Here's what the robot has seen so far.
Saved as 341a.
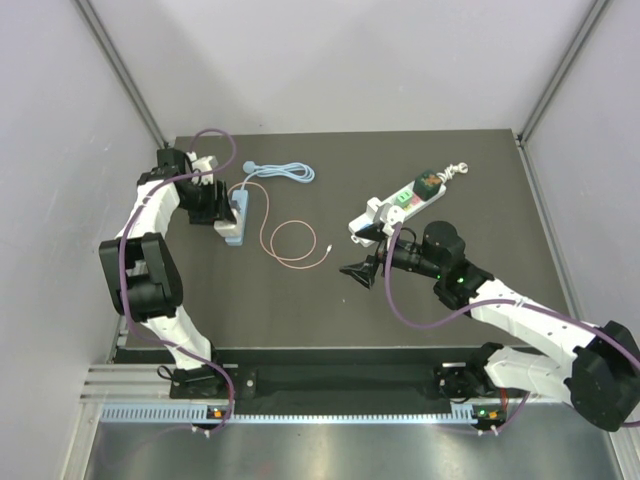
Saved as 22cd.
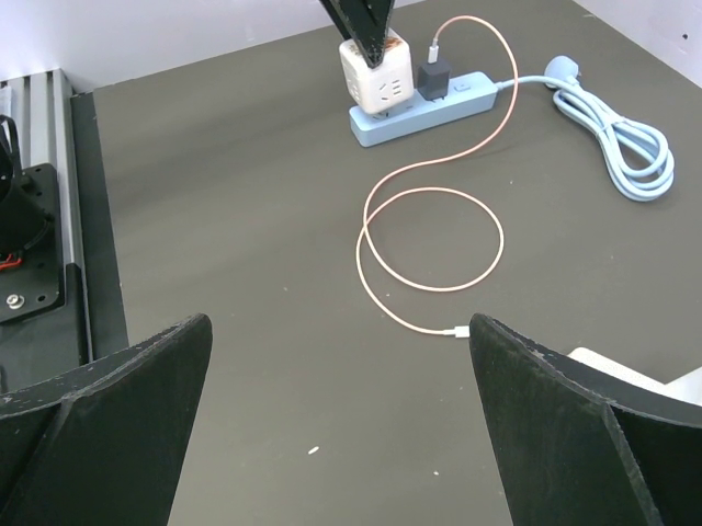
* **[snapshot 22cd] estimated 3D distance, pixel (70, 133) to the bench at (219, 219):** 27.1 centimetres
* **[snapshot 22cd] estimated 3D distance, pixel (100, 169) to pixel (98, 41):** 23.2 centimetres
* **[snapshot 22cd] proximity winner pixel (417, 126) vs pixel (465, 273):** Pixel (465, 273)
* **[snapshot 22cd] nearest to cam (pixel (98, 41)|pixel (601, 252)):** Pixel (601, 252)
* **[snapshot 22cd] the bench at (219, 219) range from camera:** 44.0 centimetres
